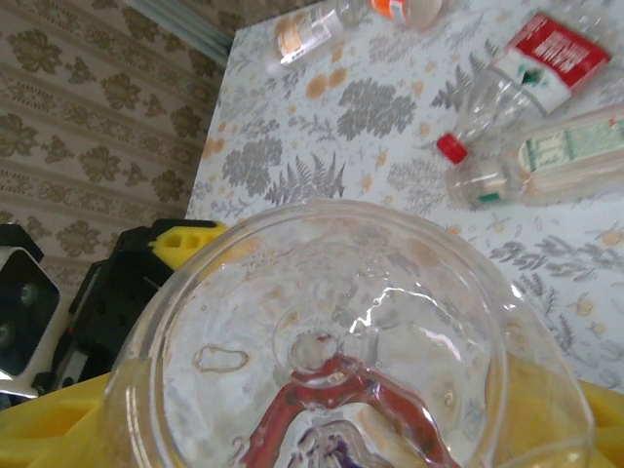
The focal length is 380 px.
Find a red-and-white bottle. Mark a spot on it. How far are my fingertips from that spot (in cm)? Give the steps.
Where the fingertips would meet: pixel (319, 378), depth ≈ 9.3 cm
Red-and-white bottle: pixel (560, 49), depth ≈ 33.9 cm
Forward = object depth - fingertip depth = 33.9 - 9.3 = 24.6 cm
Right of the fingertips ≈ 22.0 cm
Down from the fingertips ≈ -20.2 cm
Distance = √(forward² + right² + down²) = √(24.6² + 22.0² + (-20.2)²) = 38.7 cm
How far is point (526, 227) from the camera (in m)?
0.360
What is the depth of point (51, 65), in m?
0.620
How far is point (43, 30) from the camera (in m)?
0.606
